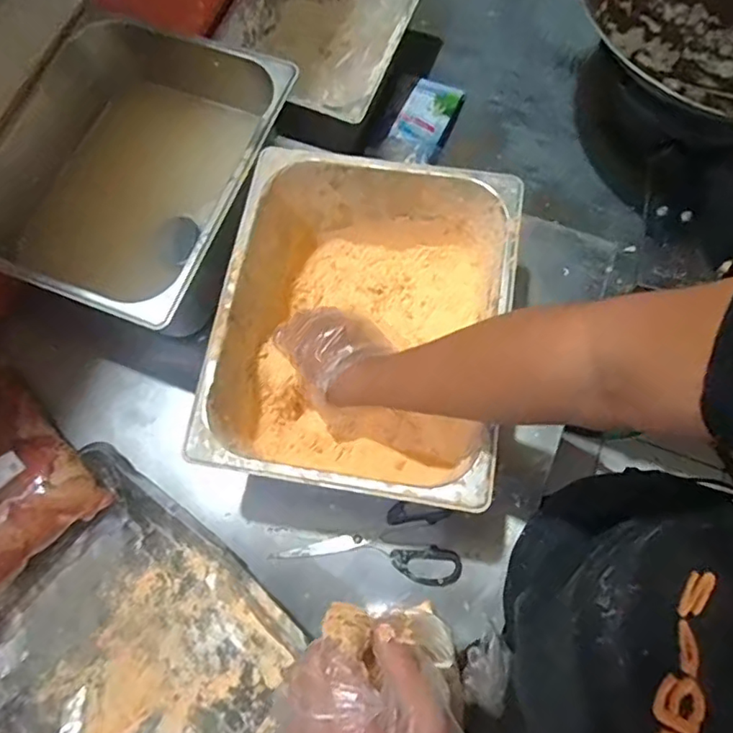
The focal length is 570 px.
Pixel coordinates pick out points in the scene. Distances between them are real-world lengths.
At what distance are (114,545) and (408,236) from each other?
0.466 meters

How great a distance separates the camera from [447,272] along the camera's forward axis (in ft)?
2.201

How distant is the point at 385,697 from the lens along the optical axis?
1.072ft

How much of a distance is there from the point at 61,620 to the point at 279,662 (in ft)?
0.792

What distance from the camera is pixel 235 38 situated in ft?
2.963

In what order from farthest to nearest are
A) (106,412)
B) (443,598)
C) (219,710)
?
(106,412) → (443,598) → (219,710)

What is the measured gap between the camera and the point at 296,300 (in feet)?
2.204

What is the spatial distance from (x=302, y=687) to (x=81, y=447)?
1.377ft

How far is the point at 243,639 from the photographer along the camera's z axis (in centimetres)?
53.4

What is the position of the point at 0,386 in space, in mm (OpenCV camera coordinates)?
(-423, 23, 663)

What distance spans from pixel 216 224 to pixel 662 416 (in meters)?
0.429

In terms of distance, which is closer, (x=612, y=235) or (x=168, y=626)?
(x=168, y=626)

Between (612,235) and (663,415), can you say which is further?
(612,235)

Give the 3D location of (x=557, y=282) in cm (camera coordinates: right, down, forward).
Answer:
(23.0, -10.1, 68.9)

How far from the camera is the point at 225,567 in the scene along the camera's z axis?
0.558 m

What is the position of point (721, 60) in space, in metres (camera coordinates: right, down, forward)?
(0.473, -0.408, 0.766)

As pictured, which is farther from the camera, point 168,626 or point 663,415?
point 168,626

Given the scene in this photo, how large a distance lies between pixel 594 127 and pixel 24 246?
876mm

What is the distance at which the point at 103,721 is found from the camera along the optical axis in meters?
0.532

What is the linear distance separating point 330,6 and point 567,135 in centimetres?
47.6

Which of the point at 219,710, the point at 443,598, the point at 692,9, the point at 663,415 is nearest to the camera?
the point at 663,415

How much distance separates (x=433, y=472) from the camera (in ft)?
1.922

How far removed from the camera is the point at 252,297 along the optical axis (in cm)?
57.6
